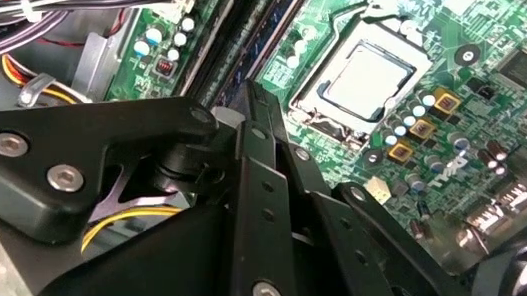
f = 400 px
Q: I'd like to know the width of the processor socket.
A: around 6.5 cm
